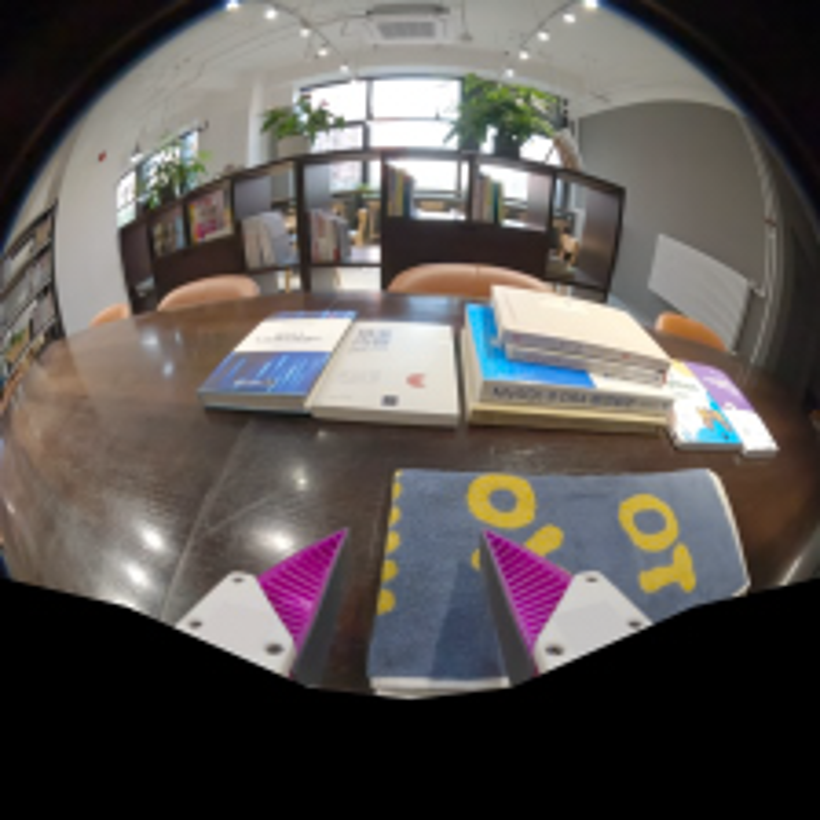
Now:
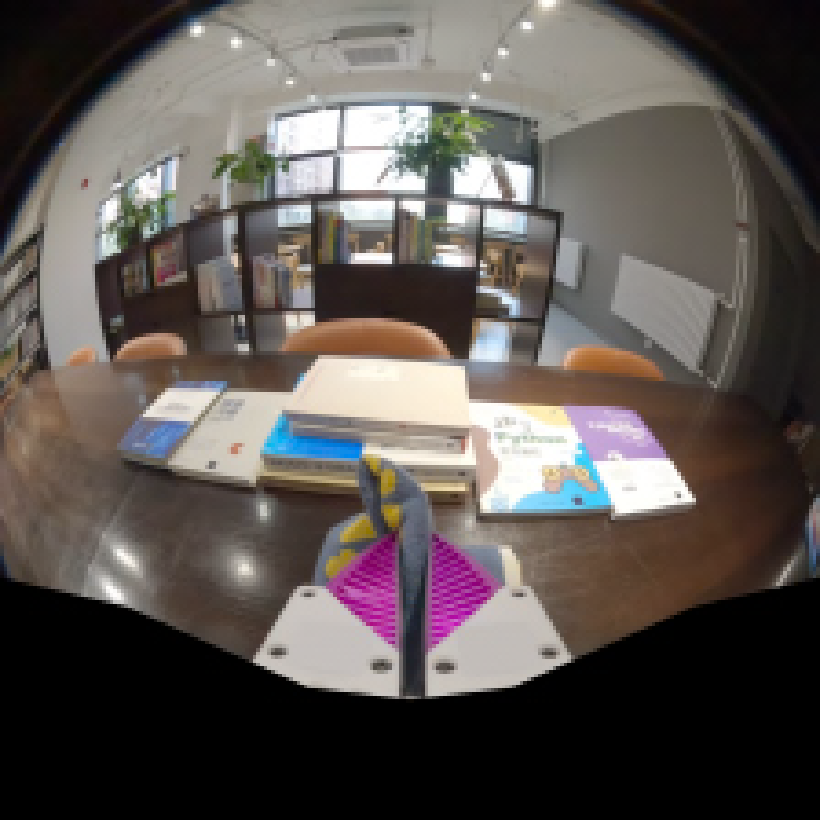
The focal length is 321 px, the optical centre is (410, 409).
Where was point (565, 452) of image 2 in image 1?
[701, 398]
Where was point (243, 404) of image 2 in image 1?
[390, 334]
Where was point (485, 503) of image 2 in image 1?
[680, 434]
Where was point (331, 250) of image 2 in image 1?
[400, 204]
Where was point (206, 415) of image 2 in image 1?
[343, 346]
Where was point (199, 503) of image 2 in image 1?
[380, 453]
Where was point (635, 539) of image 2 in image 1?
[756, 472]
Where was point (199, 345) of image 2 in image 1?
hidden
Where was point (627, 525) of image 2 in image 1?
[749, 460]
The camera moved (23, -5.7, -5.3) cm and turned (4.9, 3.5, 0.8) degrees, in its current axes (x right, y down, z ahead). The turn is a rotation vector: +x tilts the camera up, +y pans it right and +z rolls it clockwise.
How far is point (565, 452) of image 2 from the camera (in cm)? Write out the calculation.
Same point in image 1: (701, 398)
Lens distortion: too large to triangulate
Depth ≈ 43.6 cm
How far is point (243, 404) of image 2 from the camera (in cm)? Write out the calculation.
Same point in image 1: (390, 334)
Lens distortion: too large to triangulate
Depth ≈ 49.6 cm
